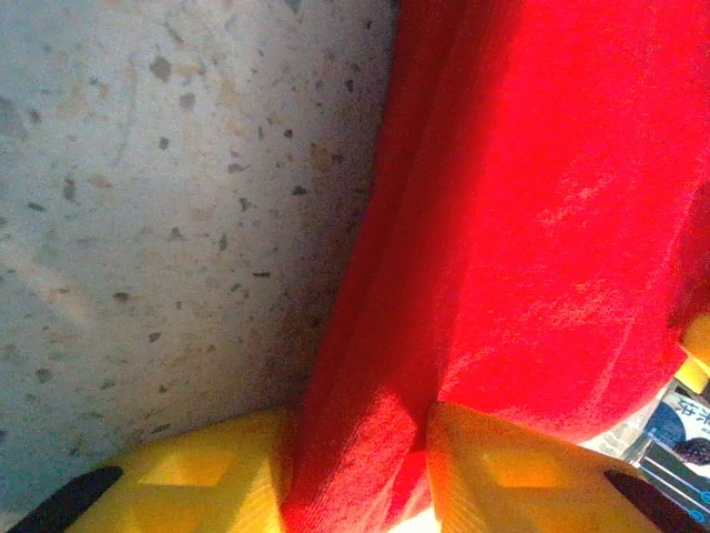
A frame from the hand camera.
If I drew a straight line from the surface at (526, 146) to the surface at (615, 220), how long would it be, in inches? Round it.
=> Between the surface at (526, 146) and the surface at (615, 220), the distance is 2 inches.
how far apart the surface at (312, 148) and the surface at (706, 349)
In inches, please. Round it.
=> The segment joining the surface at (312, 148) and the surface at (706, 349) has a length of 7 inches.
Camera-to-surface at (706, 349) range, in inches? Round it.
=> The depth of the surface at (706, 349) is 7 inches.
